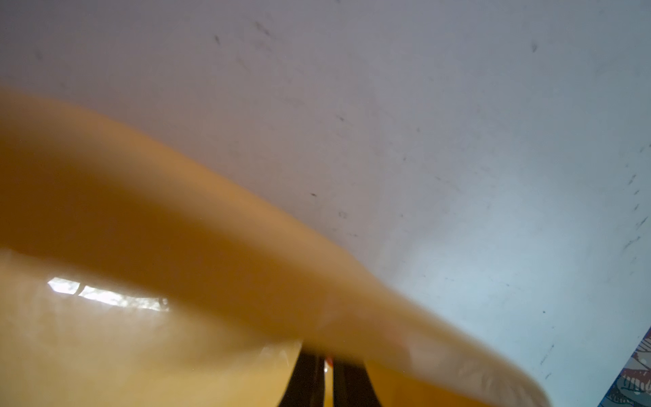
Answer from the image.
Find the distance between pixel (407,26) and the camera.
From where the picture was taken, pixel (407,26) is about 76 millimetres away.
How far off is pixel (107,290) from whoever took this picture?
In camera coordinates, pixel (107,290) has a depth of 66 millimetres.
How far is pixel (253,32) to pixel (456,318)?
Taking depth into account, pixel (253,32) and pixel (456,318) are 160 millimetres apart.
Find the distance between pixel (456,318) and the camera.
The camera sees pixel (456,318) at a depth of 133 millimetres.
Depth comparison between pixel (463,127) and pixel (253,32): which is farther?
Comparing pixel (463,127) with pixel (253,32), the object at greater depth is pixel (463,127).
